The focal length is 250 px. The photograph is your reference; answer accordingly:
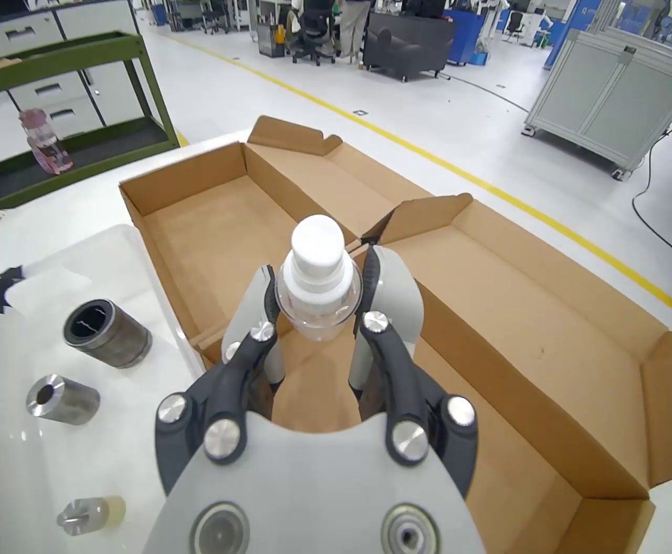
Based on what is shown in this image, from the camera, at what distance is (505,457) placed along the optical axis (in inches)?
8.62

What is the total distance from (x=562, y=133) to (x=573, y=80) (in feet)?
1.193

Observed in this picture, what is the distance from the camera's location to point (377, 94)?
7.925 feet

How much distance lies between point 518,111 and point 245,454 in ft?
10.965

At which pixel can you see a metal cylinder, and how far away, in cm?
[62,400], 20.7 cm

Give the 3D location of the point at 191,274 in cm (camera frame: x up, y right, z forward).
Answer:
(-1.1, -18.8, 34.4)

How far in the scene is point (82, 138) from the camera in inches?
36.51

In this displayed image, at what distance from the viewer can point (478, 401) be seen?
0.250 meters

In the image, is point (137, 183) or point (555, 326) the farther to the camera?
point (137, 183)

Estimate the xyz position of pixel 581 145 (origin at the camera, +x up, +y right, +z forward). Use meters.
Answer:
(0.887, 1.871, 1.653)

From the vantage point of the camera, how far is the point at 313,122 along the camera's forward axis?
6.479 feet

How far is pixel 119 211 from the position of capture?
428mm

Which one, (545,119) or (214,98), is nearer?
(545,119)

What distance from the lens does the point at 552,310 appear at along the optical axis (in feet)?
0.988

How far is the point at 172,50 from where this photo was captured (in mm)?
3608

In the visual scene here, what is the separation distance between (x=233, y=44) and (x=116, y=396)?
17.139 ft

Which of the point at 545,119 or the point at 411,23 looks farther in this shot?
the point at 411,23

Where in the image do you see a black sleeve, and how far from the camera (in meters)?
(106,333), 0.226 meters
